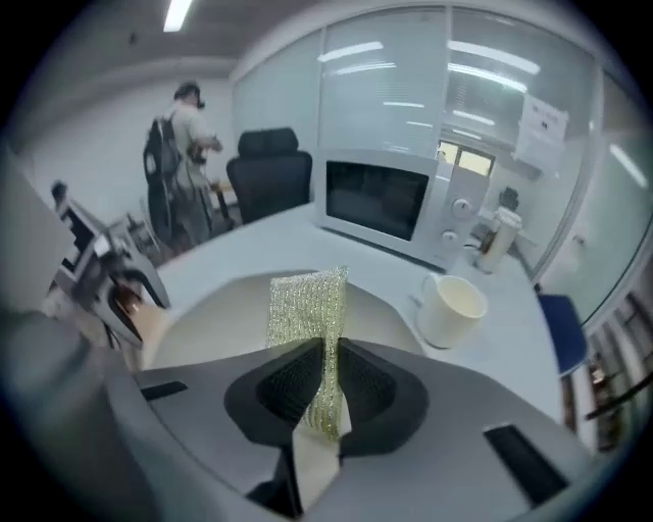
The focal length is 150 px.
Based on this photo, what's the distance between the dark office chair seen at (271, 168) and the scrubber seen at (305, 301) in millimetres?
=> 945 mm
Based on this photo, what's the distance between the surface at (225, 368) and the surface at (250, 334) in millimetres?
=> 184 mm
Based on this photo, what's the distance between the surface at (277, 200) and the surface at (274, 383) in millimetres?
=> 983 mm
